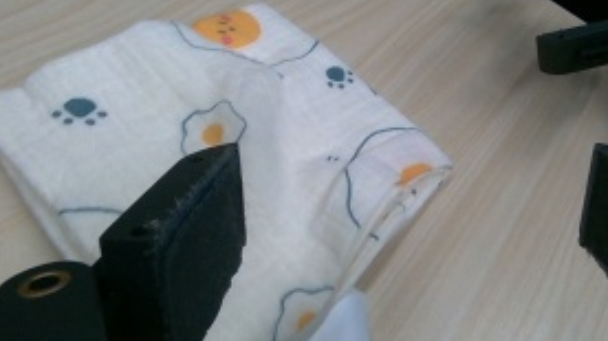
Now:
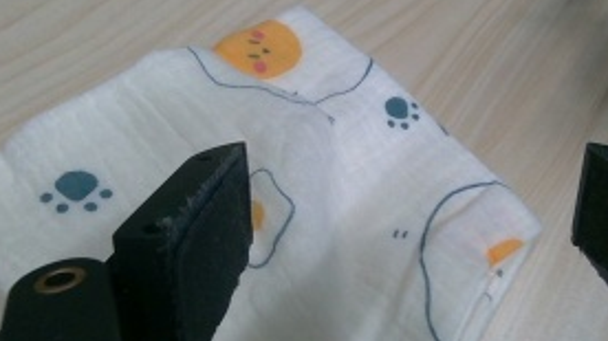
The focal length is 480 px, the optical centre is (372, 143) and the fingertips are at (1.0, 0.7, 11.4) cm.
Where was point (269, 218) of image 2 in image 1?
[227, 133]
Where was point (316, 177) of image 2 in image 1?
[265, 107]
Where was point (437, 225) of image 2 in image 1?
[362, 152]
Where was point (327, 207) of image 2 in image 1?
[274, 132]
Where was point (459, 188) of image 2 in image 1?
[382, 129]
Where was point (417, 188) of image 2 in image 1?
[349, 128]
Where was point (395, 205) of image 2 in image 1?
[330, 139]
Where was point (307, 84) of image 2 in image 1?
[264, 53]
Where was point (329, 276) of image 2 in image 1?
[274, 179]
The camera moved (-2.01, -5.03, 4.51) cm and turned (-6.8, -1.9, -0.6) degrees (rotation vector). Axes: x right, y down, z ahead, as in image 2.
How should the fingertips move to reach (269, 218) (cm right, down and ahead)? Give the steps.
Same point in image 1: (227, 133)
Lens distortion: small
Corrected for the turn = (227, 133) rotated by (6.8, 1.9, 0.6) degrees = (243, 75)
Parallax in y = 75 - 218 = -143 px
Pixels from centre = 75 - 143 = -68 px
Depth = (focal length × move down - pixels from centre × move ahead) / parallax = (480 × (-5.03) - (-68) × 4.51) / (-143) = (-2414.4 - (-306.68)) / (-143) = -2107.72 / (-143) = 14.7 cm
Right of the camera = (x - centre x) × depth / focal length = (269 - 372) × 14.7 / 480 = -3.2 cm
Down from the camera = (y - centre y) × depth / focal length = (218 - 143) × 14.7 / 480 = 2.3 cm
From the fingertips = (right, down, depth) - fingertips = (-3.2, 2.3, 14.7) - (1.0, 0.7, 11.4) = (-4.2, 1.6, 3.3) cm
Is that point where the fingertips would close? no
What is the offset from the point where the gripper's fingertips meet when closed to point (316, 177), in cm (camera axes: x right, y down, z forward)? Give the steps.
Same point in image 1: (265, 107)
Lens distortion: small
Corrected for the turn = (265, 107) rotated by (6.8, 1.9, 0.6) degrees = (281, 48)
Parallax in y = 48 - 177 = -129 px
Pixels from centre = 48 - 143 = -95 px
Depth = (focal length × move down - pixels from centre × move ahead) / parallax = (480 × (-5.03) - (-95) × 4.51) / (-129) = (-2414.4 - (-428.45)) / (-129) = -1985.95 / (-129) = 15.4 cm
Right of the camera = (x - centre x) × depth / focal length = (316 - 372) × 15.4 / 480 = -1.8 cm
Down from the camera = (y - centre y) × depth / focal length = (177 - 143) × 15.4 / 480 = 1.1 cm
From the fingertips = (right, down, depth) - fingertips = (-1.8, 1.1, 15.4) - (1.0, 0.7, 11.4) = (-2.8, 0.4, 4.0) cm
Is that point where the fingertips would close? no
